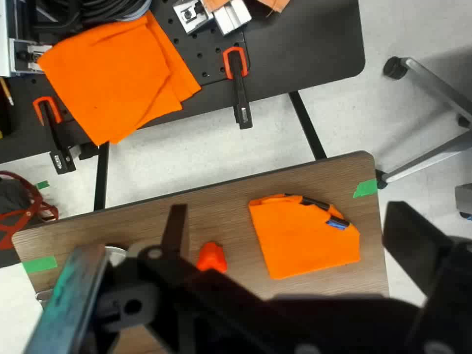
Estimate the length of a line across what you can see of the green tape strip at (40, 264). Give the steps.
Actual size ≈ 5.9 cm
Opposite edges: (24, 268), (56, 261)
Apparent size = √((56 - 24)² + (268 - 261)²) = 33 px
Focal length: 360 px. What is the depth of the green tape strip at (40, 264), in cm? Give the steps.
Depth = focal length · actual size / apparent size = 360 · 5.9 / 33 = 64.4 cm
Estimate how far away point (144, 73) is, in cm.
53.6
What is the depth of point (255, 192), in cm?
59.3
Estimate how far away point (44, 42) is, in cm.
52.6
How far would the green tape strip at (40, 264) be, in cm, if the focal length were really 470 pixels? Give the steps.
Depth = focal length · actual size / apparent size = 470 · 5.9 / 33 = 84.0 cm
